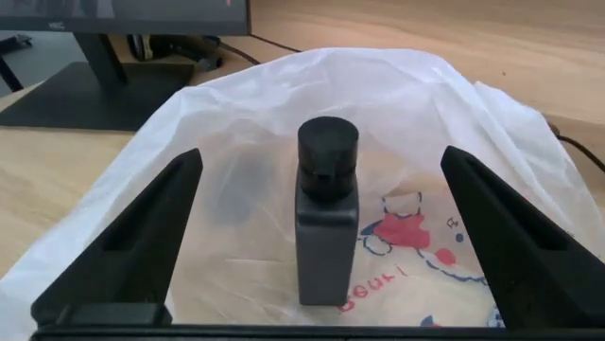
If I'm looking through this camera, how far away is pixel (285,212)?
11.0 in

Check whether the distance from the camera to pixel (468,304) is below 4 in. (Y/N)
N

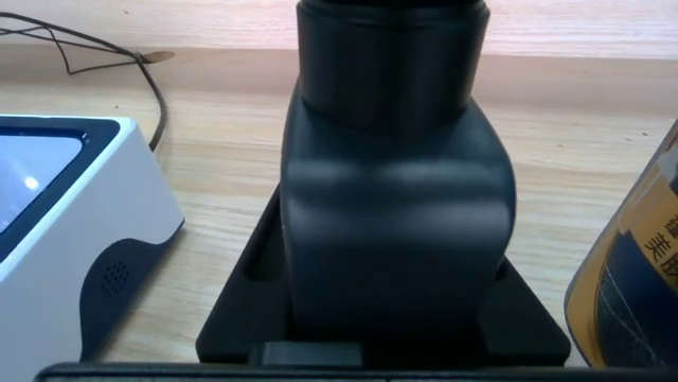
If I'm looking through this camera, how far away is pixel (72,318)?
4.8 in

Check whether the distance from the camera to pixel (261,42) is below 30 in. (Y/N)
Y

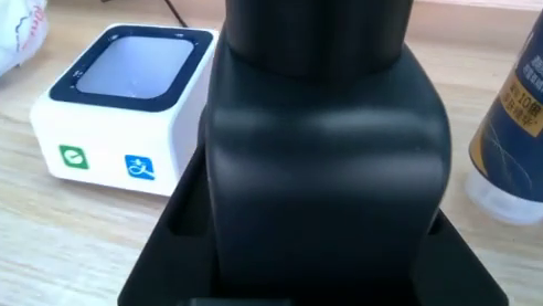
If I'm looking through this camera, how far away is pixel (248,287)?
2.8 in

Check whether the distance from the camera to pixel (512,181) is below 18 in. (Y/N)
Y

